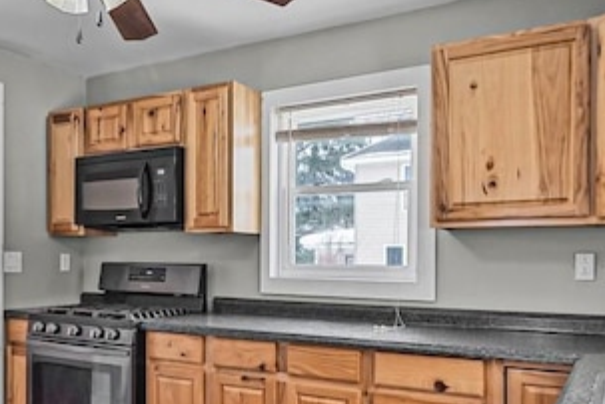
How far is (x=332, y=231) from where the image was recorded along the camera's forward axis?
3.49 meters

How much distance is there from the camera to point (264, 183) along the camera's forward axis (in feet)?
11.9

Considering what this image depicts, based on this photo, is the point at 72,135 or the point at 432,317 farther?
the point at 72,135

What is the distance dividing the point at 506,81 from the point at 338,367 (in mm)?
1301

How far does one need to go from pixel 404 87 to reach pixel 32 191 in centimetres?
228

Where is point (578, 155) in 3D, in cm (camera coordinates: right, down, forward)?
(101, -16, 260)

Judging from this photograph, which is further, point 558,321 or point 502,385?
point 558,321

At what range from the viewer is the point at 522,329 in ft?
9.59

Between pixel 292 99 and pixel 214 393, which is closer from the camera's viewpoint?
pixel 214 393

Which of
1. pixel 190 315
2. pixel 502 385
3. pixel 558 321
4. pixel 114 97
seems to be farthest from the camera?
pixel 114 97

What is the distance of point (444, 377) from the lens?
97.5 inches

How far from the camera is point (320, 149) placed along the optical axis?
3.57 meters

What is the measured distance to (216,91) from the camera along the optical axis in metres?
3.49

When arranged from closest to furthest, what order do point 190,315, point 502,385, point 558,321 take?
point 502,385 < point 558,321 < point 190,315

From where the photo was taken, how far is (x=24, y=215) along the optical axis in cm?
389

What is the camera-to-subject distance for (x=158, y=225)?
358cm

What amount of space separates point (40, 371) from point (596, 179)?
9.23ft

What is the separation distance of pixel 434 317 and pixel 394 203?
1.97 ft

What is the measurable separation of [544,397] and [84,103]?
336cm

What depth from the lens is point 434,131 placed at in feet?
9.39

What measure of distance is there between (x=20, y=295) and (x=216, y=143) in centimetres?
156

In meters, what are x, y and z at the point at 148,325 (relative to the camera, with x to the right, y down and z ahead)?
(-0.76, 0.61, 3.16)

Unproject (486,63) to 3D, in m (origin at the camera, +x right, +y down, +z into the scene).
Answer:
(0.71, -0.53, 2.79)
